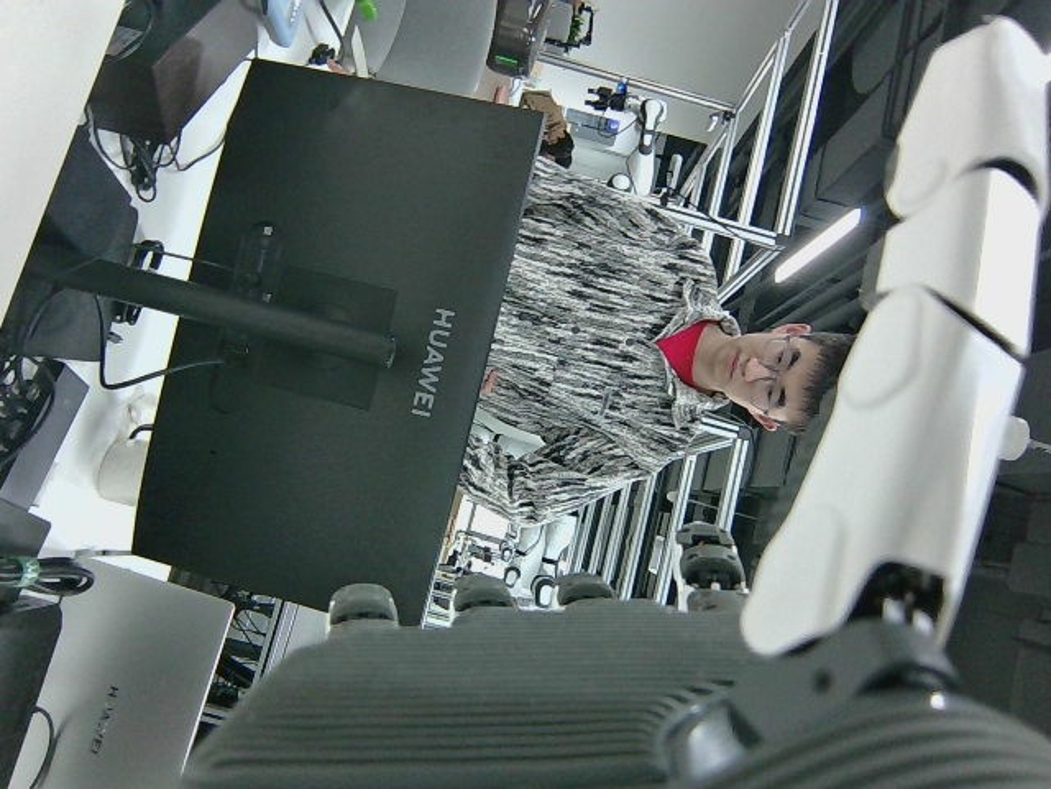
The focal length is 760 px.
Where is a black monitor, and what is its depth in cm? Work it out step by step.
Position in the image: (304, 467)
Edges: (270, 594), (395, 86)
Span in the image = √((395 - 270)² + (594 - 86)²) = 523 px
Real span ≈ 52.3 cm
Distance = focal length × real span / span in the image = 760 × 52.3 / 523 = 76.0 cm
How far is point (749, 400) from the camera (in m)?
1.29
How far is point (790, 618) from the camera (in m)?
0.09
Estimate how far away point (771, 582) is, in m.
0.09
